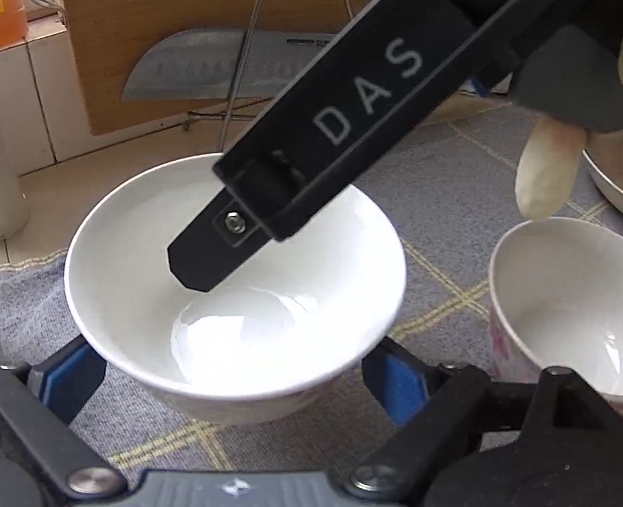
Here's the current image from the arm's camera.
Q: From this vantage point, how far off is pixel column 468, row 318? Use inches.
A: 9.5 in
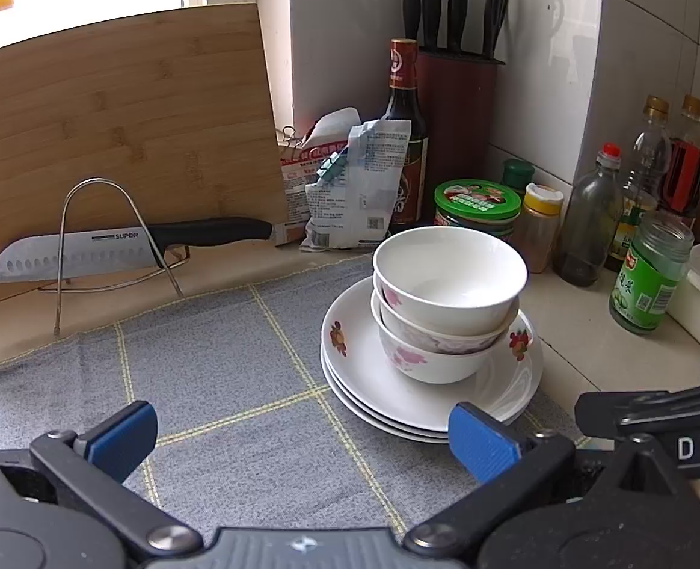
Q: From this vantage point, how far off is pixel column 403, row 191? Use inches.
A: 20.6 in
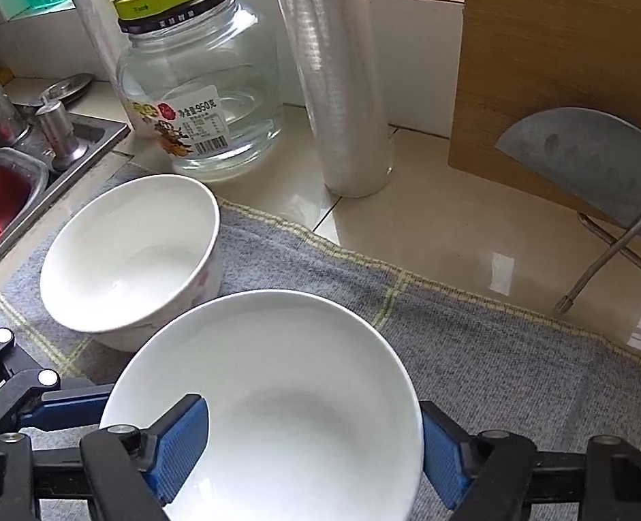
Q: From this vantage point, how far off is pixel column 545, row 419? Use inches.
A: 8.1 in
